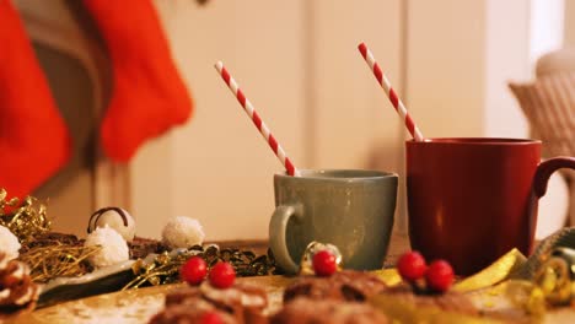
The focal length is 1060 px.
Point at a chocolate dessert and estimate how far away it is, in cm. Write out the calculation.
Location: (337, 287)
Edges: (285, 290), (385, 285)
Span in pixels = sqrt((385 - 285)^2 + (290 - 285)^2) = 100 px
Real span ≈ 6.1 cm
Depth = focal length * real span / span in pixels = 1060 * 6.1 / 100 = 64.7 cm
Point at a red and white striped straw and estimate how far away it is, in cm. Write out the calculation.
Location: (257, 120)
Edges: (216, 63), (296, 176)
Span in pixels = sqrt((296 - 216)^2 + (176 - 63)^2) = 138 px
Real span ≈ 10.6 cm
Depth = focal length * real span / span in pixels = 1060 * 10.6 / 138 = 81.4 cm
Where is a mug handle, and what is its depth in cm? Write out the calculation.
Location: (280, 238)
Edges: (279, 206), (284, 270)
Span in pixels = sqrt((284 - 279)^2 + (270 - 206)^2) = 64 px
Real span ≈ 4.6 cm
Depth = focal length * real span / span in pixels = 1060 * 4.6 / 64 = 76.2 cm
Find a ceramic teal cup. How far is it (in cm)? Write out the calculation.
Location: (333, 216)
Edges: (269, 223), (395, 209)
Span in pixels = sqrt((395 - 269)^2 + (223 - 209)^2) = 127 px
Real span ≈ 9.3 cm
Depth = focal length * real span / span in pixels = 1060 * 9.3 / 127 = 77.6 cm
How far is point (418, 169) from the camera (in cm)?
80.2
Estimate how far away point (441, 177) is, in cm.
78.6
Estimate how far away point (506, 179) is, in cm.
77.8
